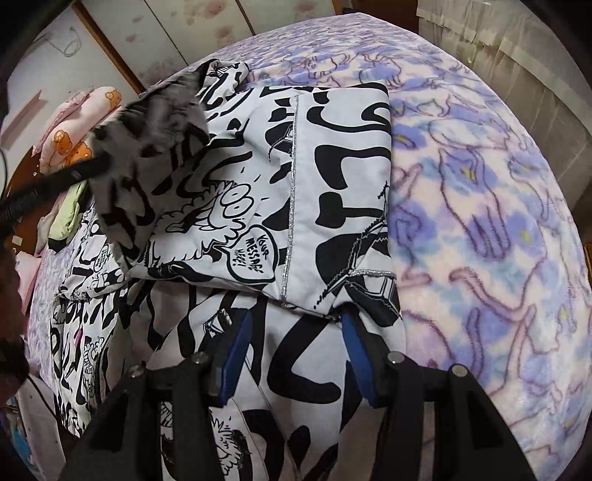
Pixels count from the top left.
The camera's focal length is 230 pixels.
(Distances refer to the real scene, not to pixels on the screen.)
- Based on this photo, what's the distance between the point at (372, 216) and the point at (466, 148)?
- about 136 mm
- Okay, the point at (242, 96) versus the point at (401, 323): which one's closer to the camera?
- the point at (401, 323)
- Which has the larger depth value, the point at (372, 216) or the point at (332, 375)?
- the point at (372, 216)
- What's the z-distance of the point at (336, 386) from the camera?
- about 120 mm
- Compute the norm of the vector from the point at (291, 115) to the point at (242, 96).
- about 148 mm
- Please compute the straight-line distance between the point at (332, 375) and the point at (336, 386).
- about 8 mm
